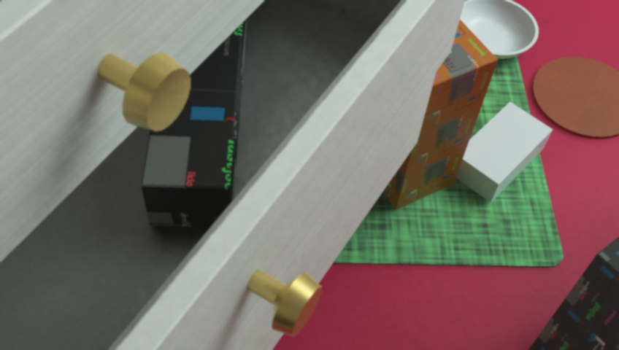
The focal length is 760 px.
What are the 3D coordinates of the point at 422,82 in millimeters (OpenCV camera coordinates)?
(66, -54, 448)

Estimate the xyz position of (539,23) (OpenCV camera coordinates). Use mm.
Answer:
(241, -159, 798)

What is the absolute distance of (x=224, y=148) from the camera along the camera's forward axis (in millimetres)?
378

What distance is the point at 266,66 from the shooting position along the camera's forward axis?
1.515ft

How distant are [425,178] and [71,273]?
1.102 ft

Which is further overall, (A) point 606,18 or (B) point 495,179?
(A) point 606,18

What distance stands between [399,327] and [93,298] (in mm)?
287

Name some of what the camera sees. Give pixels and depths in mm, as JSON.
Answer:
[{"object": "bowl", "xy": [501, 26], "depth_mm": 783}, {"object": "block", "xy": [501, 151], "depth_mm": 656}, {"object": "coaster", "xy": [579, 96], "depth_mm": 735}]

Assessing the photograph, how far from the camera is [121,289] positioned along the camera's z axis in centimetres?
37.0

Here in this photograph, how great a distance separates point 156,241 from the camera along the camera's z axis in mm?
387

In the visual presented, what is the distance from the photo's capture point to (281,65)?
463mm

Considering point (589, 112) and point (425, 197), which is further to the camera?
point (589, 112)

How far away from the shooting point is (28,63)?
23.4 centimetres

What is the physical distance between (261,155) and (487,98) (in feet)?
1.213

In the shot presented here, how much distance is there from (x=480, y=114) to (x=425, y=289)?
19.6 centimetres

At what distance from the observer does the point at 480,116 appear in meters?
0.715

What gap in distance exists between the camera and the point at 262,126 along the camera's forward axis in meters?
0.434

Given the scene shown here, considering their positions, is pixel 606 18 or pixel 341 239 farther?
pixel 606 18
